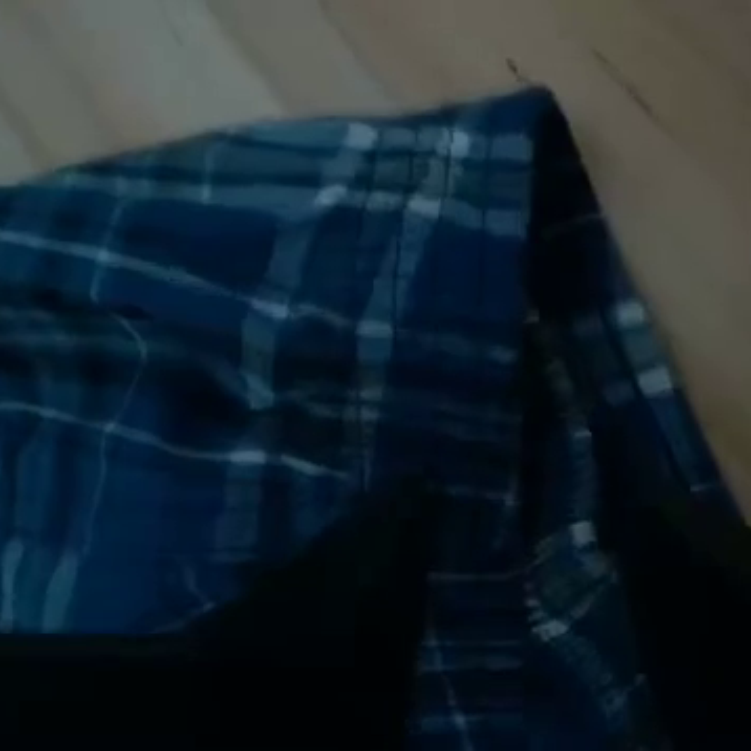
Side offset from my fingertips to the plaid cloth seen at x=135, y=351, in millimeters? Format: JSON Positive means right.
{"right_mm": -80}
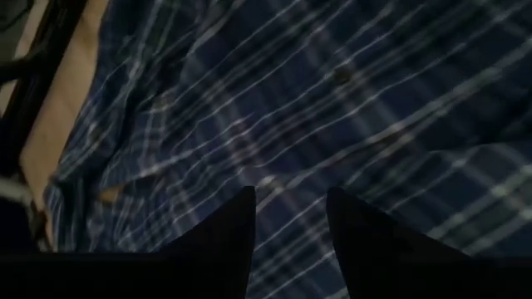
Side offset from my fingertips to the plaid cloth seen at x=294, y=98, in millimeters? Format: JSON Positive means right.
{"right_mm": 12}
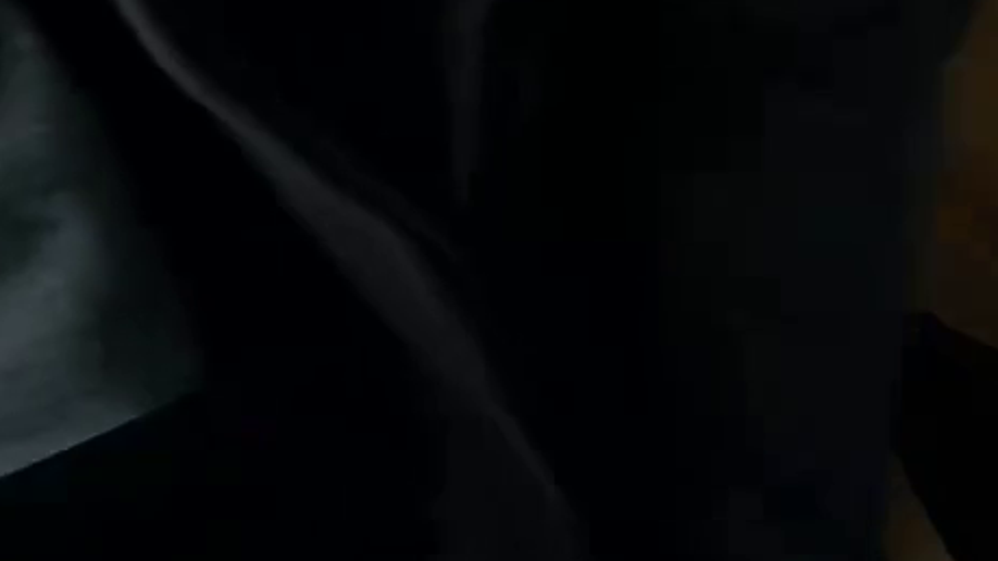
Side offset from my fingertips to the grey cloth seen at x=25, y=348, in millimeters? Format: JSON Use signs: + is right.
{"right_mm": -79}
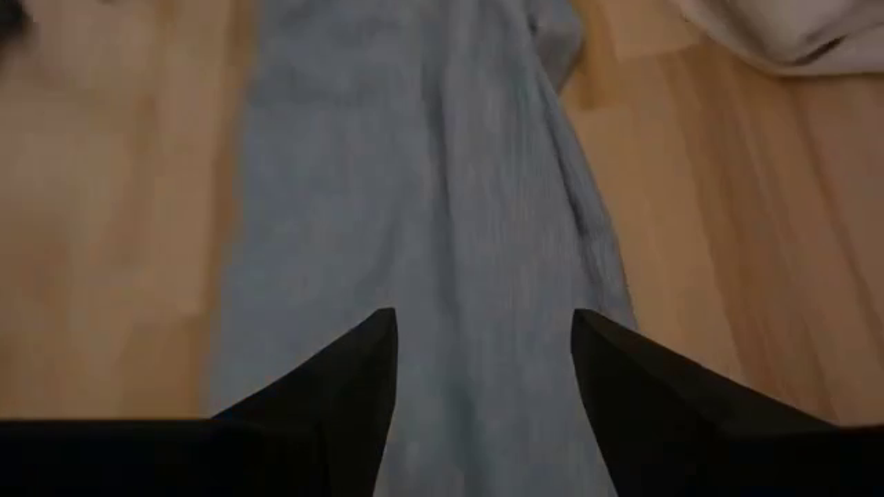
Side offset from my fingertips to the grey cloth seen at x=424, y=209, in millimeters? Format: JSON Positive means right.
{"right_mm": -21}
